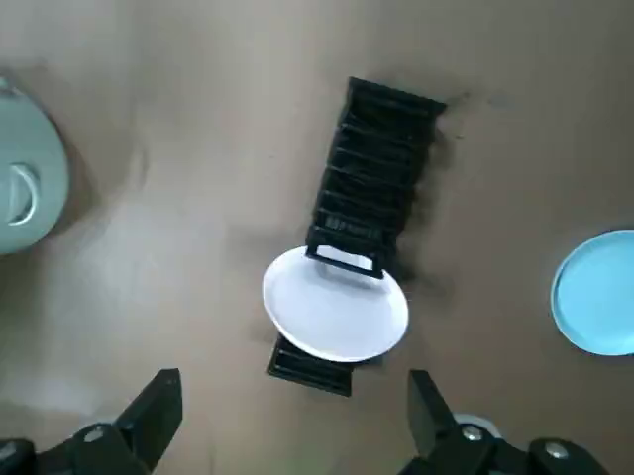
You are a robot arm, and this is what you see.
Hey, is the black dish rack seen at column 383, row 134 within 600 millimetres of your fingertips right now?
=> Yes
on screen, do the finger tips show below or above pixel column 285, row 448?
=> Above
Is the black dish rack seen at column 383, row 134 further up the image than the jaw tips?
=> Yes
